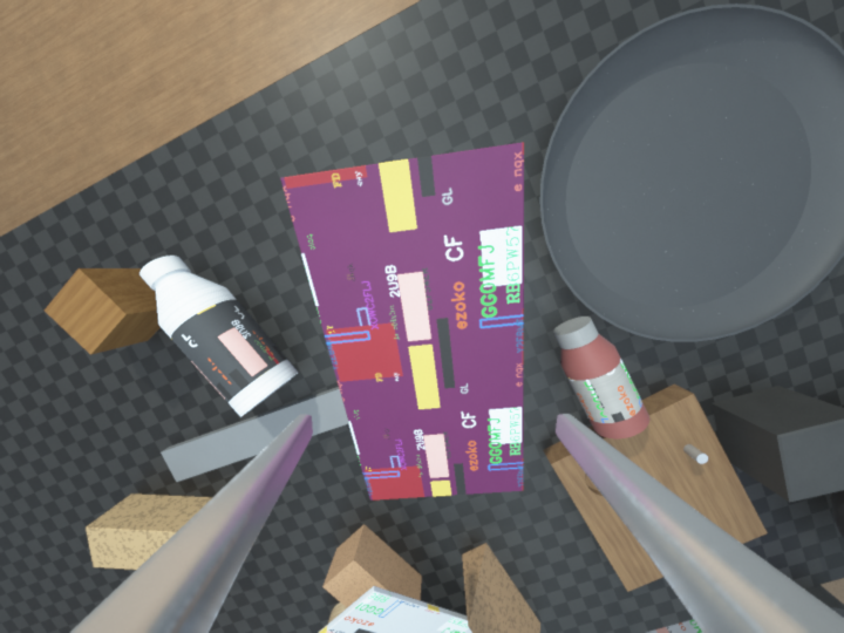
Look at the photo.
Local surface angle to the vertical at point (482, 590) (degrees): 23°
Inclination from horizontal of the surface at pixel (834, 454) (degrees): 0°
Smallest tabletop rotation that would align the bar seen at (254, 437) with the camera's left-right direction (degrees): 21°
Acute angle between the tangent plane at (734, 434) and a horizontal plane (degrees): 90°
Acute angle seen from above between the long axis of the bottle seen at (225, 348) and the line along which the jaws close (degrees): 51°
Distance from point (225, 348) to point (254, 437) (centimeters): 11 centimeters
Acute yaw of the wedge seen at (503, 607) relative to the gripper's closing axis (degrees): 57°
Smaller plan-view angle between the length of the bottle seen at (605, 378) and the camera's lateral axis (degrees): 61°
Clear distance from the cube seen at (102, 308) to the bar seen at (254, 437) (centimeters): 11 centimeters
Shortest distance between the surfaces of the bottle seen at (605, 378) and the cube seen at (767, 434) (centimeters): 7 centimeters
